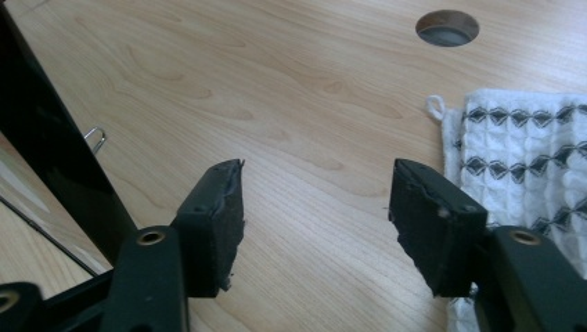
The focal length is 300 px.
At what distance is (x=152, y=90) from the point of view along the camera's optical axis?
274mm

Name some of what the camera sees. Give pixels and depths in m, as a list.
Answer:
- small metal hook (96,139): 0.255 m

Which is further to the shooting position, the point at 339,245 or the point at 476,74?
the point at 476,74

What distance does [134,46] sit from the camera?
0.316 meters

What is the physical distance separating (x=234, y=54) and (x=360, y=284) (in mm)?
225

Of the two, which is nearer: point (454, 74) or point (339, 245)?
point (339, 245)

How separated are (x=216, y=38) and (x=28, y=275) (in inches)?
9.71

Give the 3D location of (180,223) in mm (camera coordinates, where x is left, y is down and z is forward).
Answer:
(26, 13, 70)

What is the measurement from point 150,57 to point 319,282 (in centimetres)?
27.2

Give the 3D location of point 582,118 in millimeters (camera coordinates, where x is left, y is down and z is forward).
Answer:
(-144, -24, 148)

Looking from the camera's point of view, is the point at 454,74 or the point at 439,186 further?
the point at 454,74

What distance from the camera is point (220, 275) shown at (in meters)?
0.076

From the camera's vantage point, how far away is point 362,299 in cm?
15.9

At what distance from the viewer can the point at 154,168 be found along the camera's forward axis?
228 mm

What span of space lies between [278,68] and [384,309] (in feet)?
0.657

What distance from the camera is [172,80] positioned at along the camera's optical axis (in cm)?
27.7

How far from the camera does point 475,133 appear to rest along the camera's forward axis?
0.170m

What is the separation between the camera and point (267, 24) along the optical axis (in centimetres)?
29.7
